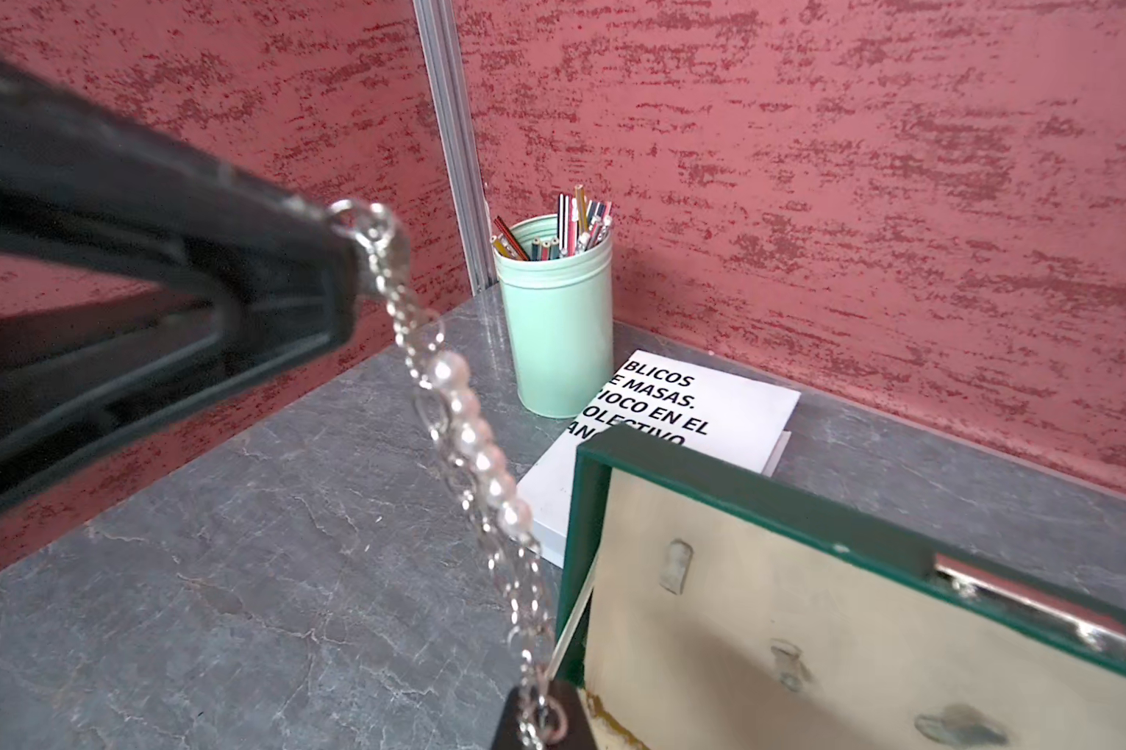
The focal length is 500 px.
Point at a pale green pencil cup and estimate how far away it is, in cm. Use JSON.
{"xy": [557, 295], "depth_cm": 42.2}
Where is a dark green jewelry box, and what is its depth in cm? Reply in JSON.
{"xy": [866, 706], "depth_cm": 15.0}
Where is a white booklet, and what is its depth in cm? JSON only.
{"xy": [715, 412], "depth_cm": 41.6}
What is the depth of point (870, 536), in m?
0.13
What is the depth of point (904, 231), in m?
0.40
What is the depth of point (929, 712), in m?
0.14
